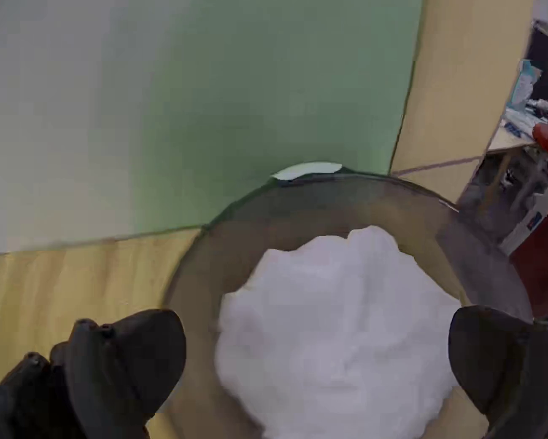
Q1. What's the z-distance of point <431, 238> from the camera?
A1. 231 millimeters

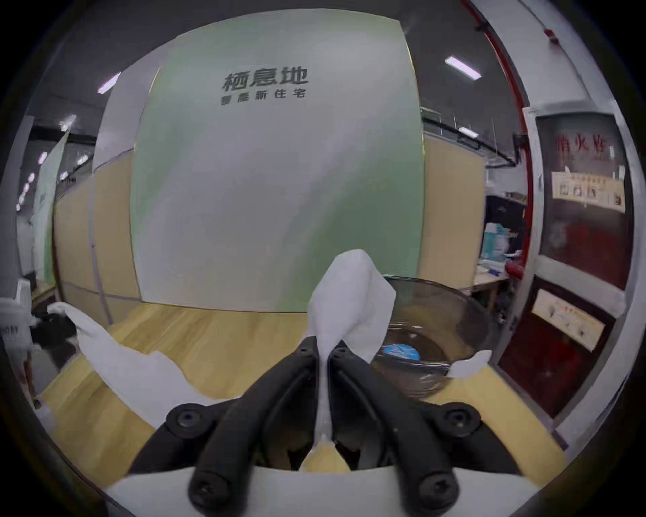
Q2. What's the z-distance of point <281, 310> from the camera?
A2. 641 millimeters

